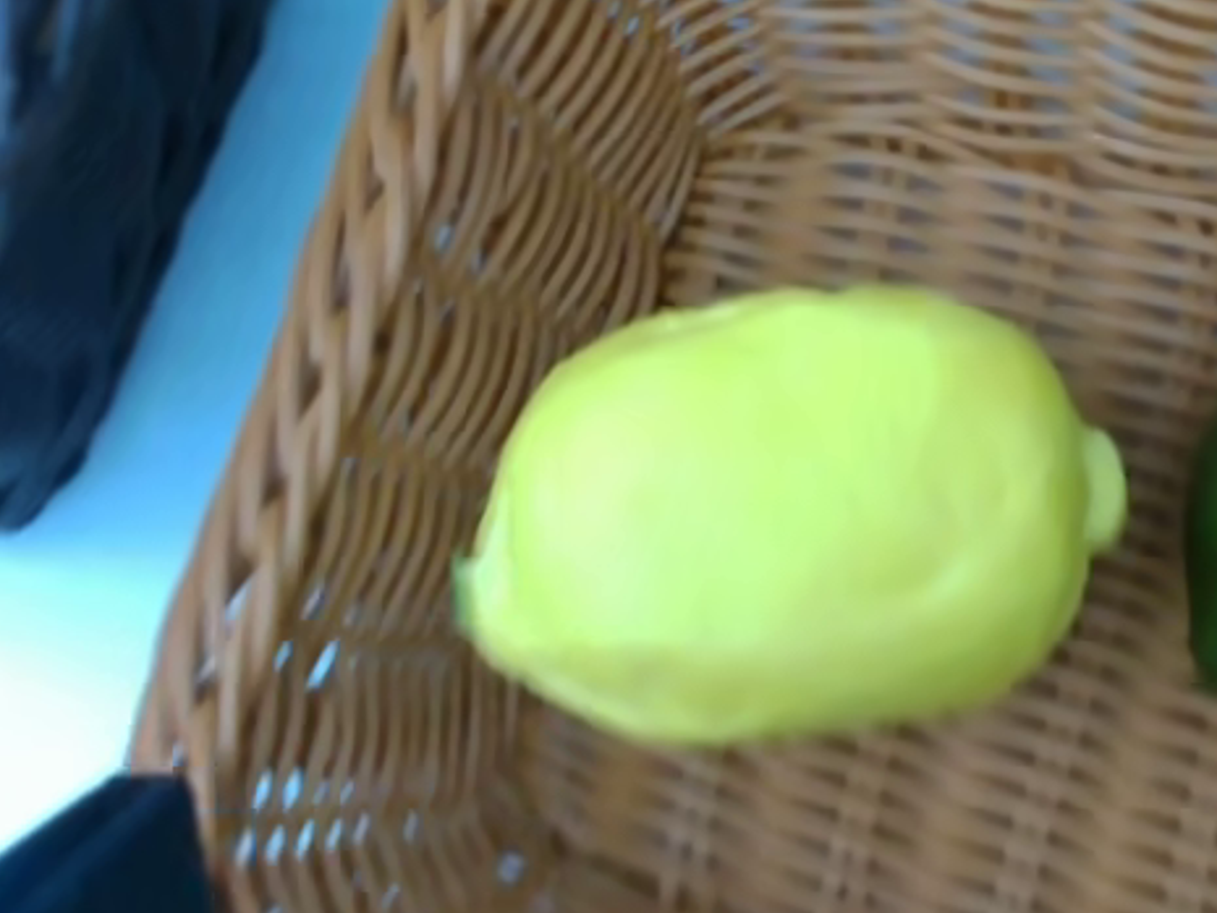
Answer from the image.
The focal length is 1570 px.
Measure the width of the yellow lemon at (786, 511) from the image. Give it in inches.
Maybe 2.1 in.
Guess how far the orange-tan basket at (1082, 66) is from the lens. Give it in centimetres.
Around 24.0 cm.
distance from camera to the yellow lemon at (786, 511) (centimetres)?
I'd estimate 18.5 cm.
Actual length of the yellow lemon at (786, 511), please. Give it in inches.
About 3.2 in, I think.
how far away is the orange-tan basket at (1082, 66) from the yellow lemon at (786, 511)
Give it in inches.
That's roughly 3.8 in.
